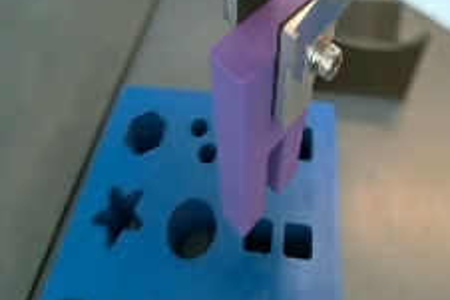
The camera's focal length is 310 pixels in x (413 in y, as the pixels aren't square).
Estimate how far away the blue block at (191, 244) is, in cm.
25.8
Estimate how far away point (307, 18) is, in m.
0.11
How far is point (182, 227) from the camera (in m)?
0.29
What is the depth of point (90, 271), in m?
0.25
